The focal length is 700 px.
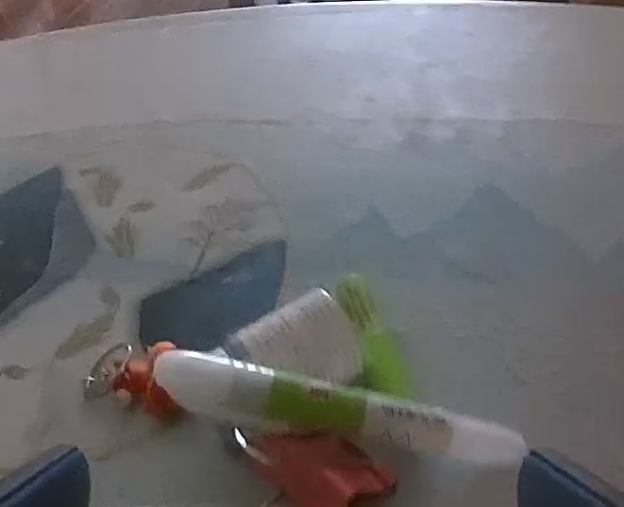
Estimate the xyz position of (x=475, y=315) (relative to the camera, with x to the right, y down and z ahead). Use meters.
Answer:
(0.075, 0.028, 0.317)

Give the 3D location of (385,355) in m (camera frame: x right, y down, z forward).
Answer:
(0.031, 0.042, 0.290)

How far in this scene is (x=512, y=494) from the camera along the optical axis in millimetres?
251

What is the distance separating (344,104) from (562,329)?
224 mm

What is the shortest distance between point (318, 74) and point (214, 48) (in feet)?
0.349

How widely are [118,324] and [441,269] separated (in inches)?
6.44

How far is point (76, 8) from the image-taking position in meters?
2.952

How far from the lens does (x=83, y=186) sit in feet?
1.443

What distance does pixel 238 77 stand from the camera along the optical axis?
50.8 cm

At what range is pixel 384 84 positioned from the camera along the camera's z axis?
18.63 inches

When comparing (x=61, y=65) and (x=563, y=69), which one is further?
(x=61, y=65)

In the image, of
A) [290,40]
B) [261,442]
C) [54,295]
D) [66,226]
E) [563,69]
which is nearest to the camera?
[261,442]

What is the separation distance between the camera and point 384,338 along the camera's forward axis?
0.297 metres

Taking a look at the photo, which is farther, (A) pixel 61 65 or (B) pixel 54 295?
(A) pixel 61 65

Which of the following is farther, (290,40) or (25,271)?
(290,40)

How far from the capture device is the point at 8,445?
30.1cm

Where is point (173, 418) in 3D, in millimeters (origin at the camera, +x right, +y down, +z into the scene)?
(-61, 72, 300)

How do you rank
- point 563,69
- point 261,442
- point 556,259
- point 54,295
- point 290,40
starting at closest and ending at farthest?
point 261,442, point 556,259, point 54,295, point 563,69, point 290,40

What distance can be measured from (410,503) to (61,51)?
52.6 cm

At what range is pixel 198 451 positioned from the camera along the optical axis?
286 mm

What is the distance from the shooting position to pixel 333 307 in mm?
281

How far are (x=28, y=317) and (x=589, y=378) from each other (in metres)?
0.284

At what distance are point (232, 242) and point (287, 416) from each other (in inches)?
5.95
